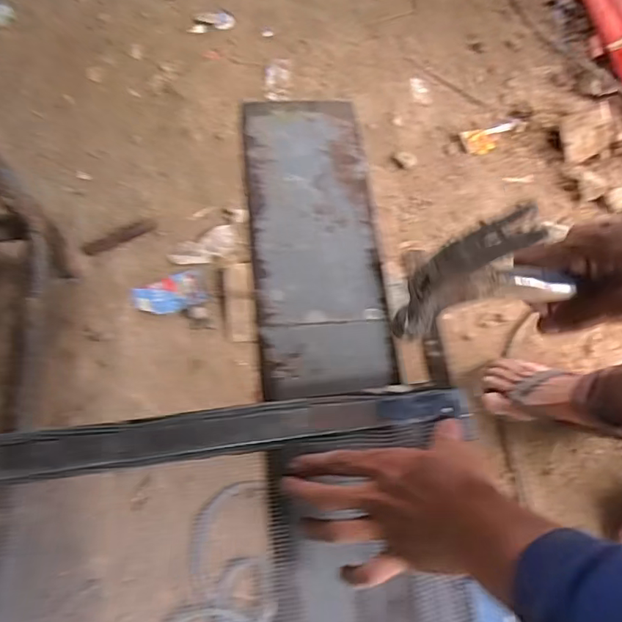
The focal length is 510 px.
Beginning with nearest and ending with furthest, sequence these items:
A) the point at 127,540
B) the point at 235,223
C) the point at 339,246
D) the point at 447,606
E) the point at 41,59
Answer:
the point at 447,606
the point at 339,246
the point at 127,540
the point at 235,223
the point at 41,59

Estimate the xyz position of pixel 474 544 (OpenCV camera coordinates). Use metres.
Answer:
(0.106, 0.151, 0.331)

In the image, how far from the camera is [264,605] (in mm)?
783

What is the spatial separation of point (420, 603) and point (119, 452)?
294 mm

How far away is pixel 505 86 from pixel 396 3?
35.4 centimetres

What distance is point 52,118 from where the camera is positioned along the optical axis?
3.809 ft

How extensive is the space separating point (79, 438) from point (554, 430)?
76.9 cm

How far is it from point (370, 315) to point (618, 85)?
0.99m

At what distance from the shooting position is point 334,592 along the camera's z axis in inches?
17.57

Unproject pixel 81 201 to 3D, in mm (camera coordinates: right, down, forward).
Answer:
(-479, -229, 1068)

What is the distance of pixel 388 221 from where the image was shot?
104.2 cm

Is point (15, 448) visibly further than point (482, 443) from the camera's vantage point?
No

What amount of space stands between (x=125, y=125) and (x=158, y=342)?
529 mm

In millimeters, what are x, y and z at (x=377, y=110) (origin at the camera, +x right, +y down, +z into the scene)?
(148, -446, 1136)

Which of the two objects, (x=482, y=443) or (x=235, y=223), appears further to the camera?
(x=235, y=223)

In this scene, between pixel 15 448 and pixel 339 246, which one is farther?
pixel 339 246

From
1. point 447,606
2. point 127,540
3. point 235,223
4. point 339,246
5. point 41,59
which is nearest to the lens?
point 447,606

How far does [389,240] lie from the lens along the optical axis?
1.02m

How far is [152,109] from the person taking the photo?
114.5 centimetres

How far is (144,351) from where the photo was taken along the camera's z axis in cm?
93.2

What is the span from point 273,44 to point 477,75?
0.48 m

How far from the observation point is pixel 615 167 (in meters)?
1.06

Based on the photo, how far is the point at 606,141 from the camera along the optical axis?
1056 millimetres
